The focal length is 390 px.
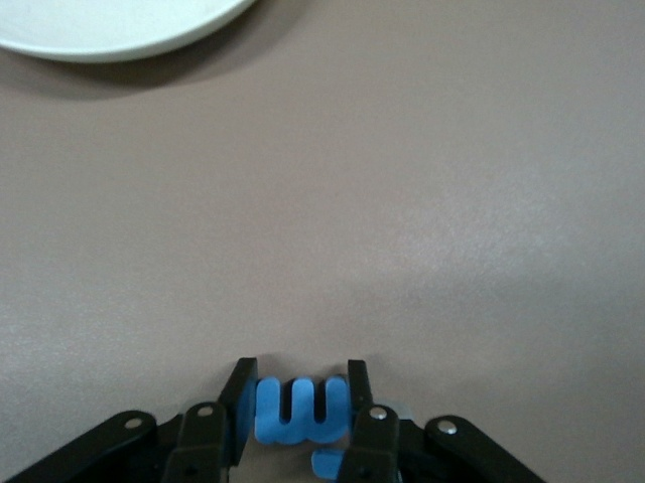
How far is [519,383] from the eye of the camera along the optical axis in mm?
170

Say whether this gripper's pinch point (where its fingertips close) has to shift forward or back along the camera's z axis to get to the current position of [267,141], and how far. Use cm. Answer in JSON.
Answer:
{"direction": "forward", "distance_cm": 2.0}

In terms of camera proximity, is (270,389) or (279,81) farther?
(279,81)

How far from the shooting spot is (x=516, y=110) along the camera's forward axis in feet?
0.65

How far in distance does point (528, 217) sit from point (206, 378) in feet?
0.54

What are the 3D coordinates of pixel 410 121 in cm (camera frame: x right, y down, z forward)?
(4.2, -6.1, 19.2)

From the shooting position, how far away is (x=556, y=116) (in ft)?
0.65

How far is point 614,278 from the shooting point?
0.600ft

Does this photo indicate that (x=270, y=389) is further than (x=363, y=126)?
No

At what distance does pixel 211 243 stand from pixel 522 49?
0.617ft

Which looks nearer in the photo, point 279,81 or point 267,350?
point 267,350

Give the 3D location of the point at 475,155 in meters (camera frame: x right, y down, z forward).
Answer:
(0.073, -0.044, 0.191)

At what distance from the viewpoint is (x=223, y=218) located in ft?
0.58

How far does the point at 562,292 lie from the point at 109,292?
203mm

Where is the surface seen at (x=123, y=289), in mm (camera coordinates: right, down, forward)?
(-87, 19, 167)

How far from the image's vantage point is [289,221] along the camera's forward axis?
0.584 ft

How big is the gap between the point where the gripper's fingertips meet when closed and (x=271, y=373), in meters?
0.01

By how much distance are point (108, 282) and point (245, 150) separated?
8.4 centimetres

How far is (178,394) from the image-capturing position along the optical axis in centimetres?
16.0

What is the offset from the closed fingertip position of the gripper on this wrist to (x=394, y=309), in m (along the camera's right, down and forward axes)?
(0.041, -0.034, 0.009)

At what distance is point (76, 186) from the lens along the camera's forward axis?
0.17 meters

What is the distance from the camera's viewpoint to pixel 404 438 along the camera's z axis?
0.367 feet

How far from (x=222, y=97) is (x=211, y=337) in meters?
0.11

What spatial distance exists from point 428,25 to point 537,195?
105 mm

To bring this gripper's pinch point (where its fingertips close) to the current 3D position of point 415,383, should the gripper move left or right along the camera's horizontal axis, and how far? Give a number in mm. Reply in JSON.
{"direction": "right", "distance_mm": 49}
